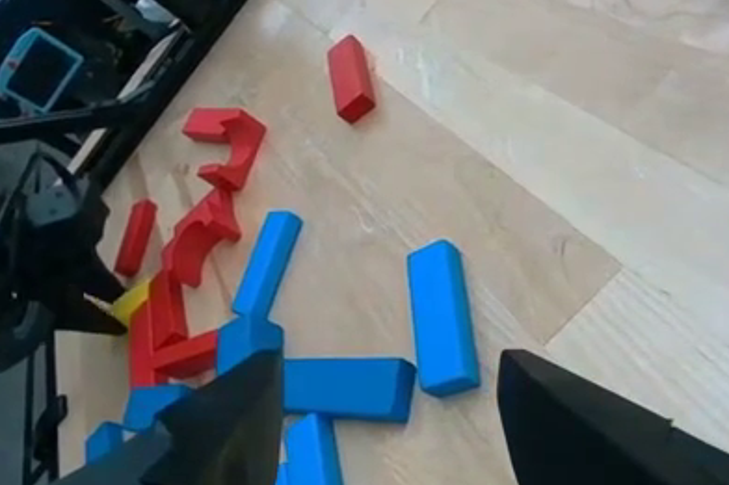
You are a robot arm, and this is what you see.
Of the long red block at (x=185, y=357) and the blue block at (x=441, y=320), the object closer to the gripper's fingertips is the blue block.
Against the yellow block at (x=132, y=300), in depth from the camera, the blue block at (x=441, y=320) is closer.
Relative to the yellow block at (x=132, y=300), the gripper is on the right.
